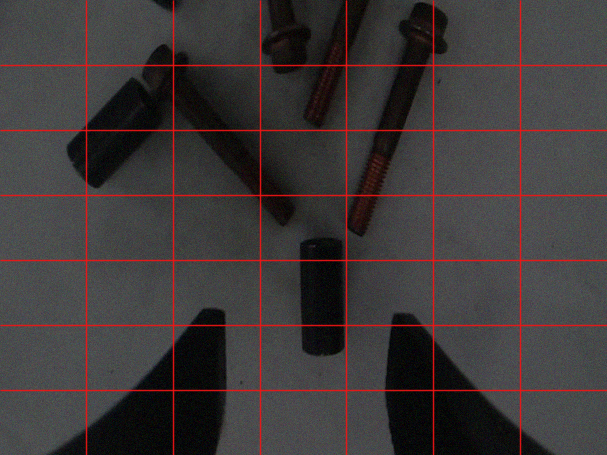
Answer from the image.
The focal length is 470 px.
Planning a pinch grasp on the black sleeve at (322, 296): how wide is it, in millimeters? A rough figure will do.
15 mm
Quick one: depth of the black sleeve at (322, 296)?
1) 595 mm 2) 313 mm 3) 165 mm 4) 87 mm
3
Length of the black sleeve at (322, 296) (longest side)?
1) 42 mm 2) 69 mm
1
